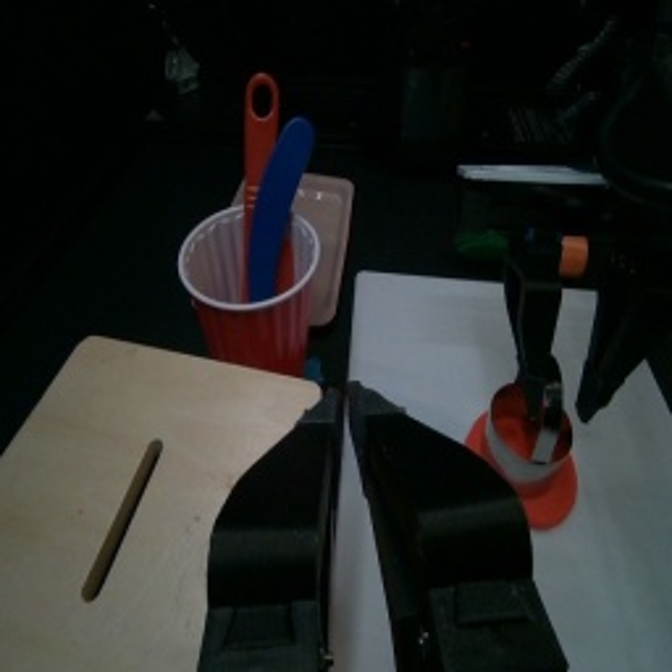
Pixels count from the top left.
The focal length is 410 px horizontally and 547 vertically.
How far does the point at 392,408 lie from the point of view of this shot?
11.9 centimetres.
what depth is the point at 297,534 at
It's roughly 7.2 centimetres from the lens.
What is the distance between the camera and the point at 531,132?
It's about 62.4 centimetres away.
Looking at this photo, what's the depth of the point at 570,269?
Approximately 41.8 centimetres.
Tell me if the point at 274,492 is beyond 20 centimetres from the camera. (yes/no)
No.
